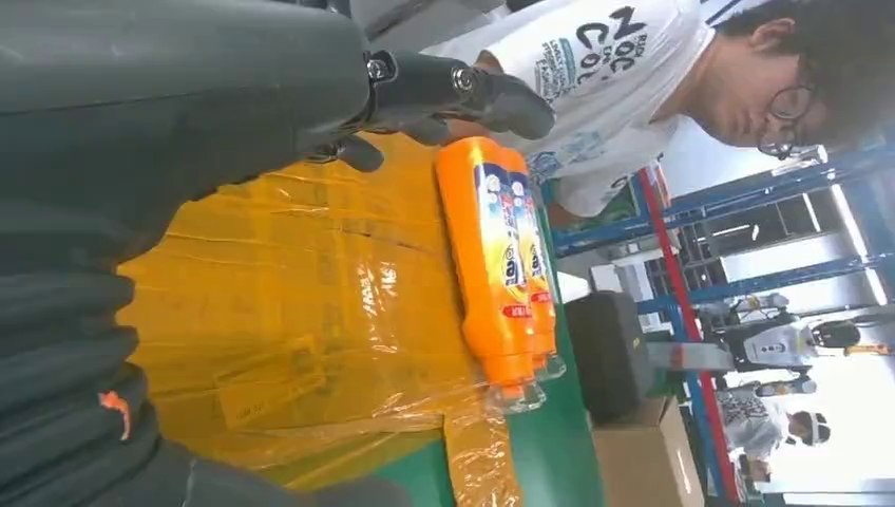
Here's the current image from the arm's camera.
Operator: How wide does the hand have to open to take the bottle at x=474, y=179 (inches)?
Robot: 2.7in
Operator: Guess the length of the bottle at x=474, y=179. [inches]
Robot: 11.6in
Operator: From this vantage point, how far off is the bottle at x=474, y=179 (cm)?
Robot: 49.5cm
